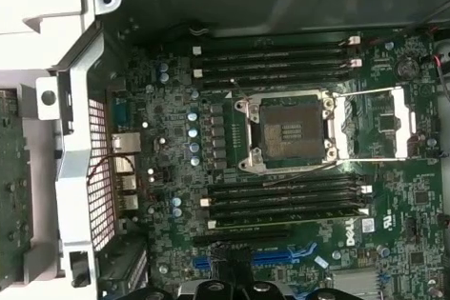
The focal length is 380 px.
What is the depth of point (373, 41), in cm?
34.3
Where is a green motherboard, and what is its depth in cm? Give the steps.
Location: (182, 134)
Edges: (121, 189), (440, 173)
Apparent span = √((440 - 121)² + (189 - 173)²) = 319 px
Real span ≈ 30.2 cm
Depth = focal length × real span / apparent span = 380 × 30.2 / 319 = 36.0 cm
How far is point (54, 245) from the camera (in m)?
0.37
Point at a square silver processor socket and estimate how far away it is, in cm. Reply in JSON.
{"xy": [287, 130], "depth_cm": 35.1}
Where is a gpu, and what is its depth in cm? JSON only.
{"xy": [6, 191], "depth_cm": 30.5}
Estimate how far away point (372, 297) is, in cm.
35.6
